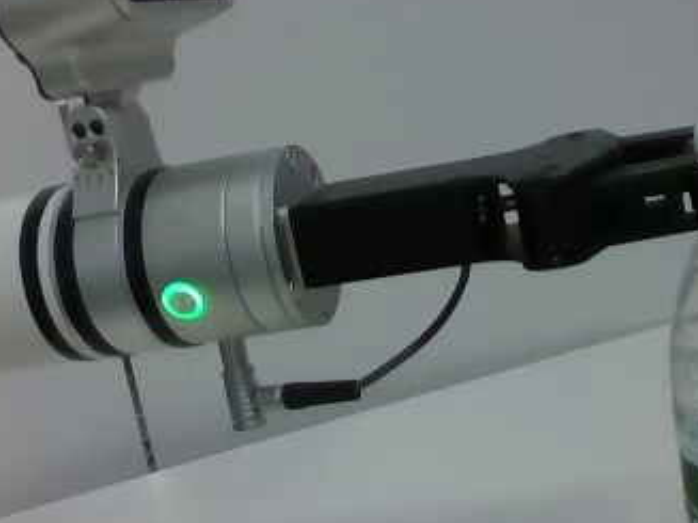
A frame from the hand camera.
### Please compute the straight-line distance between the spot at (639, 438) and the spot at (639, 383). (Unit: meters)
approximately 0.080 m

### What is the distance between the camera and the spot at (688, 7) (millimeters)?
approximately 795 mm

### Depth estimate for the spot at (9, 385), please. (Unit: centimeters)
approximately 75.1 cm

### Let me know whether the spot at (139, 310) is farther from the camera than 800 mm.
no

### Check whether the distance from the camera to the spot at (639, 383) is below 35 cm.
no

